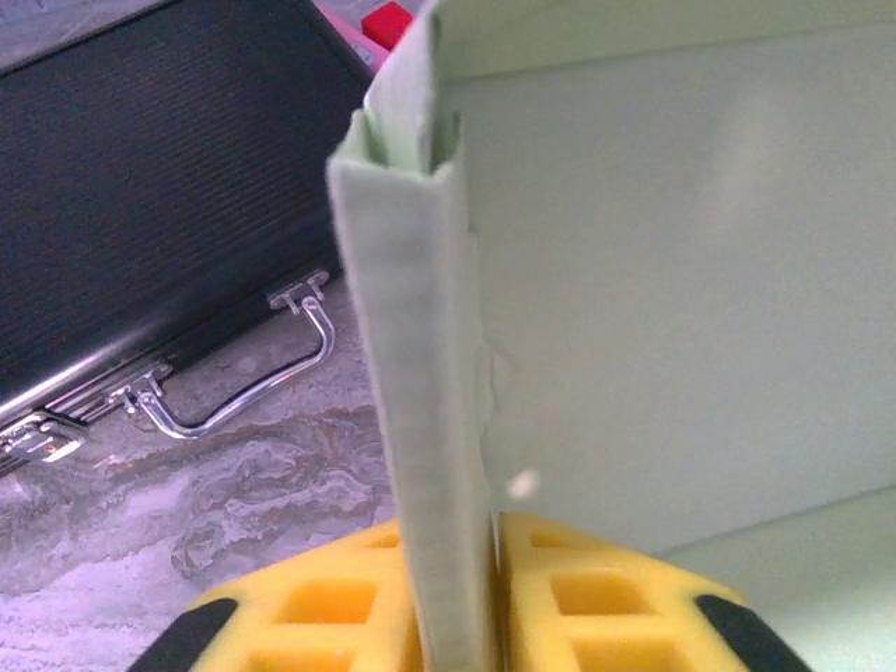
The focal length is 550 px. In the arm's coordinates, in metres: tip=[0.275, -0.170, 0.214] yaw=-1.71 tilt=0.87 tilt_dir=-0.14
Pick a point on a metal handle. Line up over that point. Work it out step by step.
Metal handle: at (144, 392)
Where the gripper would land: (462, 543)
Offset right in the image ≈ -0.161 m
Offset up in the image ≈ 0.081 m
Image right, in the arm's axes = (cos(yaw), sin(yaw)) = (cos(-1.71), sin(-1.71)) = (-0.139, -0.990)
Image up, in the arm's axes = (-sin(yaw), cos(yaw)) = (0.990, -0.139)
Move = offset right × image right + offset up × image up = -0.161 × (-0.139, -0.990) + 0.081 × (0.990, -0.139) = (0.103, 0.148) m
Goal = tip + move = (0.275, -0.170) + (0.103, 0.148) = (0.378, -0.022) m
Length of the move = √(0.103² + 0.148²) = 0.180 m
Already lined up (within 0.02 m)? 0.180 ≥ 0.02, so no
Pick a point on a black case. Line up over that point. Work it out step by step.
Black case: at (170, 139)
Where the gripper would land: (462, 543)
Offset right in the image ≈ -0.157 m
Offset up in the image ≈ 0.211 m
Image right, in the arm's axes = (cos(yaw), sin(yaw)) = (cos(-1.71), sin(-1.71)) = (-0.139, -0.990)
Image up, in the arm's axes = (-sin(yaw), cos(yaw)) = (0.990, -0.139)
Move = offset right × image right + offset up × image up = -0.157 × (-0.139, -0.990) + 0.211 × (0.990, -0.139) = (0.231, 0.126) m
Goal = tip + move = (0.275, -0.170) + (0.231, 0.126) = (0.506, -0.044) m
Length of the move = √(0.231² + 0.126²) = 0.263 m
Already lined up (within 0.02 m)? 0.263 ≥ 0.02, so no
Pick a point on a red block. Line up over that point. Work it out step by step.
Red block: at (384, 24)
Where the gripper would land: (462, 543)
Offset right in the image ≈ -0.052 m
Offset up in the image ≈ 0.343 m
Image right, in the arm's axes = (cos(yaw), sin(yaw)) = (cos(-1.71), sin(-1.71)) = (-0.139, -0.990)
Image up, in the arm's axes = (-sin(yaw), cos(yaw)) = (0.990, -0.139)
Move = offset right × image right + offset up × image up = -0.052 × (-0.139, -0.990) + 0.343 × (0.990, -0.139) = (0.347, 0.004) m
Goal = tip + move = (0.275, -0.170) + (0.347, 0.004) = (0.622, -0.166) m
Length of the move = √(0.347² + 0.004²) = 0.347 m
Already lined up (within 0.02 m)? 0.347 ≥ 0.02, so no
